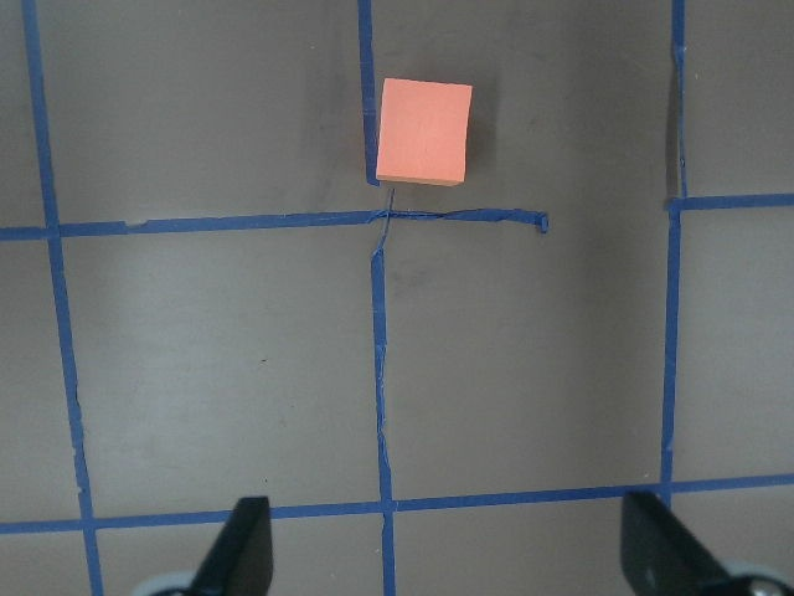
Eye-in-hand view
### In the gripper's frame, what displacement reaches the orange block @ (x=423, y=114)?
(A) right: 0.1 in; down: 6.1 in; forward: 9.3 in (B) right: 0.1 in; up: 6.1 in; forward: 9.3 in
(B) right: 0.1 in; up: 6.1 in; forward: 9.3 in

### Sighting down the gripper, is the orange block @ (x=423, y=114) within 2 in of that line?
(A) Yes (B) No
(B) No

